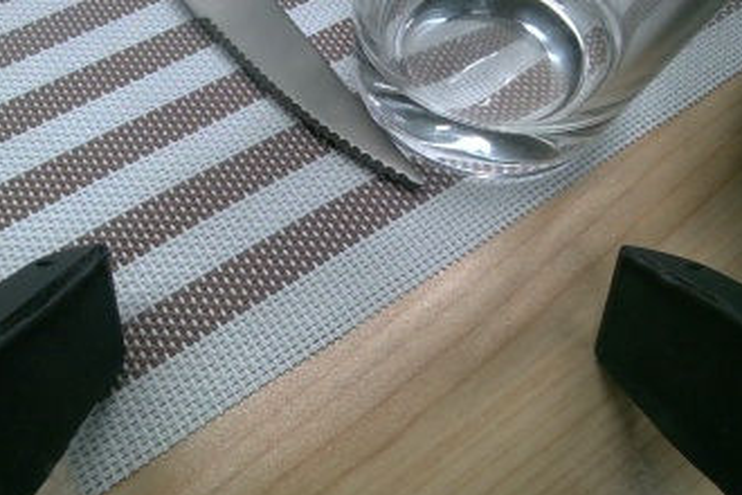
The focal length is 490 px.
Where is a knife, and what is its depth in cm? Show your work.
Pixel: (250, 25)
Edges: (287, 107), (329, 66)
Apparent size = √((329 - 287)² + (107 - 66)²) = 59 px
Actual size ≈ 1.5 cm
Depth = focal length × actual size / apparent size = 490 × 1.5 / 59 = 12.5 cm
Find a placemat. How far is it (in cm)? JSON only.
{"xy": [118, 142], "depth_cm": 11.4}
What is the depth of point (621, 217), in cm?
10.7
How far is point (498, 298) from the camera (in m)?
0.10
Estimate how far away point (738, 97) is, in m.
0.12
